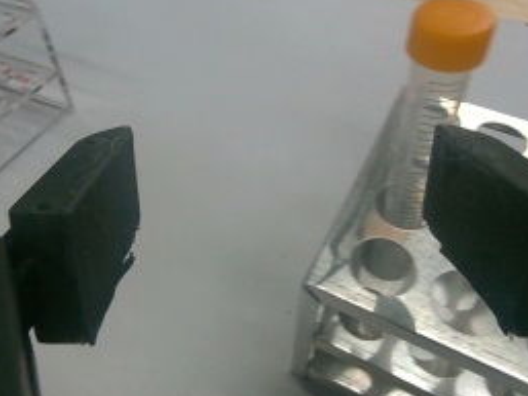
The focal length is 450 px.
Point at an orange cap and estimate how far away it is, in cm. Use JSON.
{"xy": [455, 21], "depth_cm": 11.3}
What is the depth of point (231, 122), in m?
0.278
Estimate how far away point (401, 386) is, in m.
0.134
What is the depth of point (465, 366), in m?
0.111
